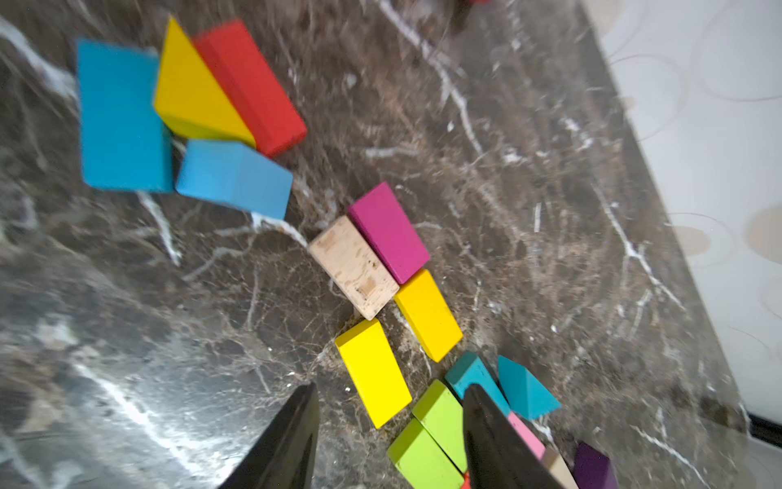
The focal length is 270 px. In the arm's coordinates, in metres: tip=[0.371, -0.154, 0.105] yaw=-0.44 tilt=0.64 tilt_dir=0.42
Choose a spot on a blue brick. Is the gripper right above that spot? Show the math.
Blue brick: at (126, 138)
Spot straight below the gripper: (325, 325)
Gap right in the image: about -0.095 m
Gap up in the image: about 0.097 m
Image right, in the arm's axes = (cos(yaw), sin(yaw)) = (cos(-0.44), sin(-0.44)) = (0.905, -0.426)
Image up, in the arm's axes = (-sin(yaw), cos(yaw)) = (0.426, 0.905)
Move = gap right * image right + gap up * image up = -0.095 * (0.905, -0.426) + 0.097 * (0.426, 0.905) = (-0.045, 0.128) m
Goal = tip + move = (0.371, -0.154) + (-0.045, 0.128) = (0.326, -0.026) m
Length of the move = sqrt((-0.045)^2 + 0.128^2) = 0.136 m
Lined up (within 0.02 m)? 0.136 >= 0.02, so no
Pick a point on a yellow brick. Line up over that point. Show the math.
Yellow brick: at (194, 107)
Spot straight below the gripper: (325, 325)
Gap right in the image: about -0.067 m
Gap up in the image: about 0.109 m
Image right, in the arm's axes = (cos(yaw), sin(yaw)) = (cos(-0.44), sin(-0.44)) = (0.905, -0.426)
Image up, in the arm's axes = (-sin(yaw), cos(yaw)) = (0.426, 0.905)
Move = gap right * image right + gap up * image up = -0.067 * (0.905, -0.426) + 0.109 * (0.426, 0.905) = (-0.014, 0.127) m
Goal = tip + move = (0.371, -0.154) + (-0.014, 0.127) = (0.357, -0.027) m
Length of the move = sqrt((-0.014)^2 + 0.127^2) = 0.128 m
Lined up before moving (within 0.02 m)? 0.128 >= 0.02, so no
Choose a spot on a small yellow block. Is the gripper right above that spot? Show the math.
Small yellow block: at (419, 299)
Spot straight below the gripper: (325, 325)
Gap right in the image: about 0.062 m
Gap up in the image: about 0.014 m
Image right, in the arm's axes = (cos(yaw), sin(yaw)) = (cos(-0.44), sin(-0.44)) = (0.905, -0.426)
Image up, in the arm's axes = (-sin(yaw), cos(yaw)) = (0.426, 0.905)
Move = gap right * image right + gap up * image up = 0.062 * (0.905, -0.426) + 0.014 * (0.426, 0.905) = (0.062, -0.014) m
Goal = tip + move = (0.371, -0.154) + (0.062, -0.014) = (0.433, -0.168) m
Length of the move = sqrt(0.062^2 + (-0.014)^2) = 0.064 m
Lined up (within 0.02 m)? 0.064 >= 0.02, so no
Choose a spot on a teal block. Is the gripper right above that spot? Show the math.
Teal block: at (530, 399)
Spot straight below the gripper: (325, 325)
Gap right in the image: about 0.155 m
Gap up in the image: about -0.065 m
Image right, in the arm's axes = (cos(yaw), sin(yaw)) = (cos(-0.44), sin(-0.44)) = (0.905, -0.426)
Image up, in the arm's axes = (-sin(yaw), cos(yaw)) = (0.426, 0.905)
Move = gap right * image right + gap up * image up = 0.155 * (0.905, -0.426) + (-0.065) * (0.426, 0.905) = (0.113, -0.125) m
Goal = tip + move = (0.371, -0.154) + (0.113, -0.125) = (0.484, -0.279) m
Length of the move = sqrt(0.113^2 + (-0.125)^2) = 0.169 m
Lined up (within 0.02 m)? 0.169 >= 0.02, so no
